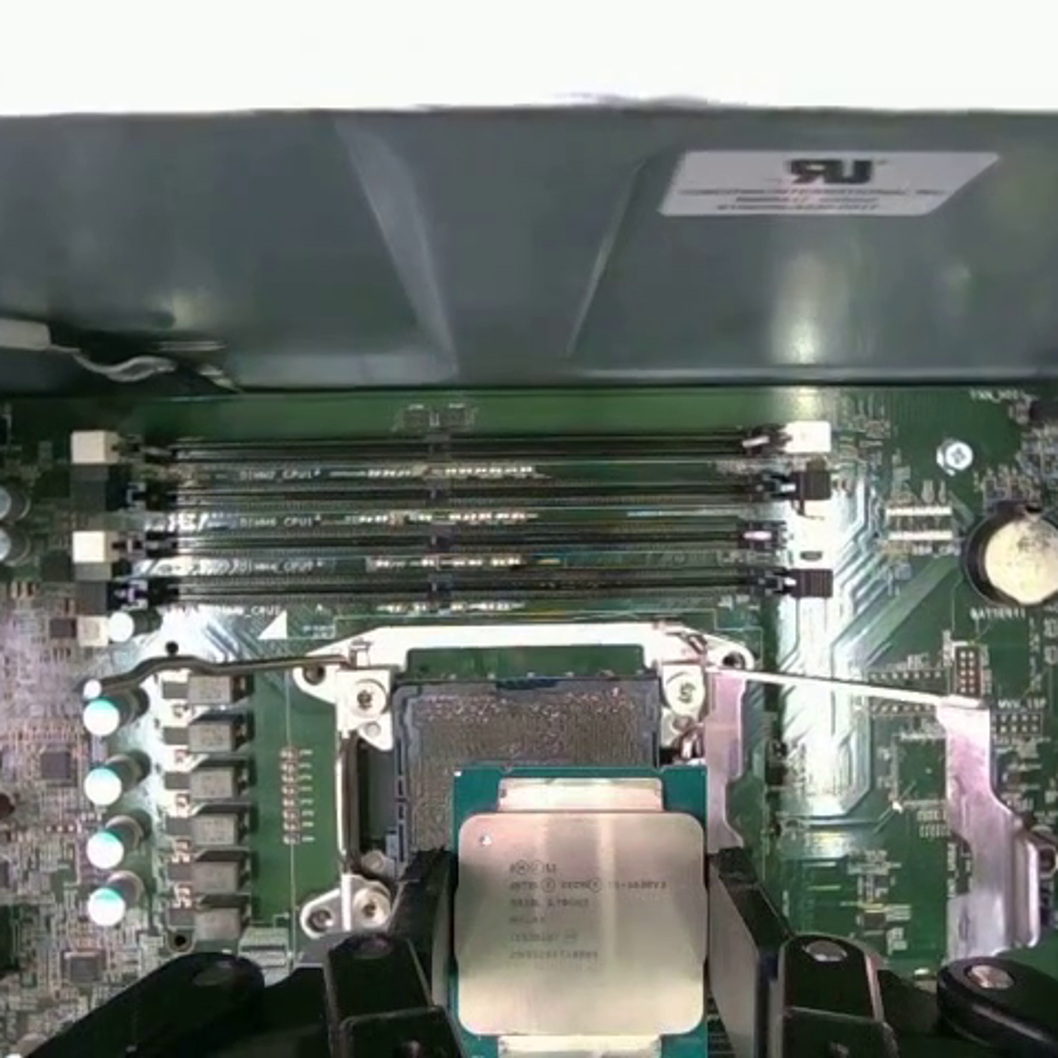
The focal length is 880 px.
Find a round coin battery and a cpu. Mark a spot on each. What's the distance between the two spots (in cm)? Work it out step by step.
Round coin battery: at (1017, 554), depth ≈ 19.5 cm
Cpu: at (580, 929), depth ≈ 14.8 cm
Difference across the image ≈ 11.9 cm
Depth difference = 19.5 - 14.8 = 4.7 cm
Straight-line distance = √(difference across the image² + depth difference²) = √(11.9² + 4.7²) = 12.8 cm
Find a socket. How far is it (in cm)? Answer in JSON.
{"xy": [527, 739], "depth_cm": 19.4}
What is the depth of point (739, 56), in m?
0.05
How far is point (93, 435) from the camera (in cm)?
17.5
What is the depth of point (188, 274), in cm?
12.0
